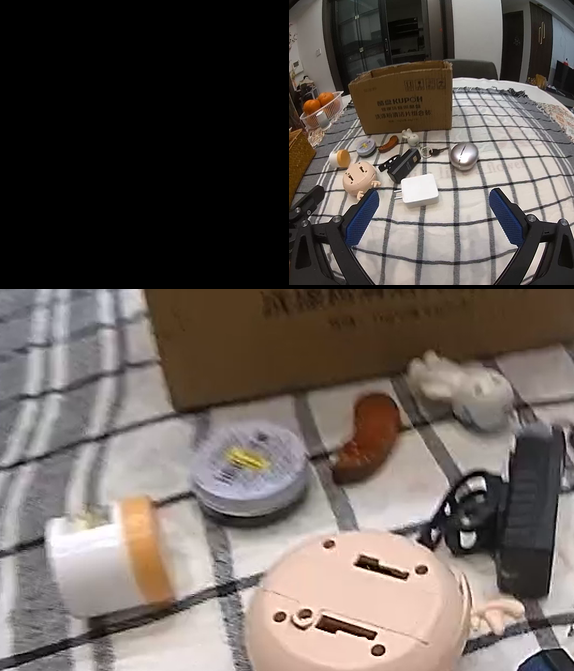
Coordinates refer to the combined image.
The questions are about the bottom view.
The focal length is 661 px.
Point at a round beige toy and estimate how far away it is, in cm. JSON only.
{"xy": [358, 625], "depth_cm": 19.0}
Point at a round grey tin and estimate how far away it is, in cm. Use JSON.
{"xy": [251, 470], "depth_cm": 27.1}
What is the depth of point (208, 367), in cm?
31.2
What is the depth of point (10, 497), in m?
0.307
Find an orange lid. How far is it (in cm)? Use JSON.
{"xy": [143, 554], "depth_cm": 22.6}
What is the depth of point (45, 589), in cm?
26.2
